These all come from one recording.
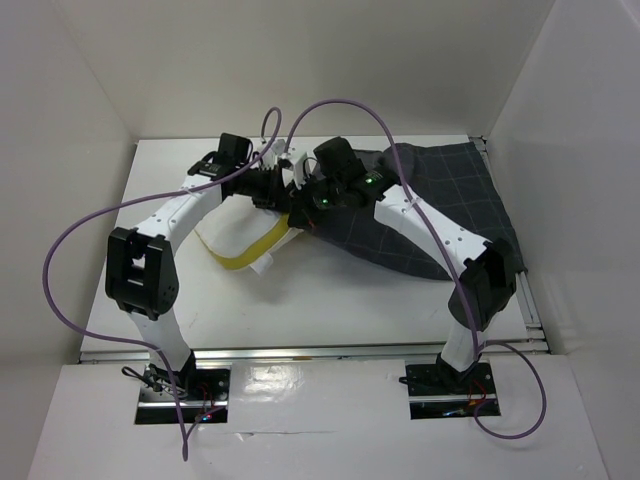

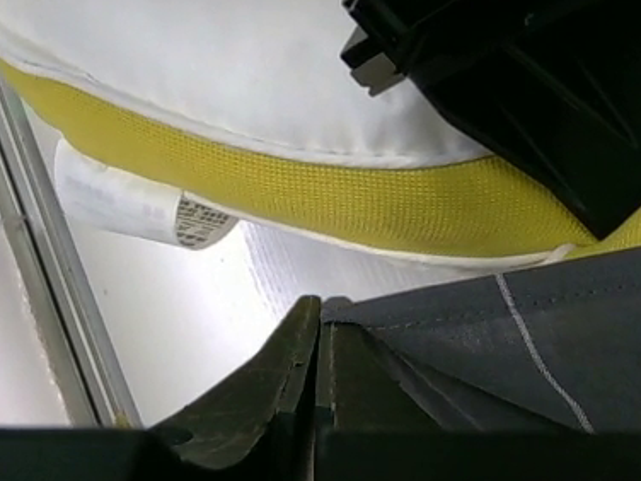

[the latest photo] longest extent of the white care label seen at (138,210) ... 5.8 centimeters.
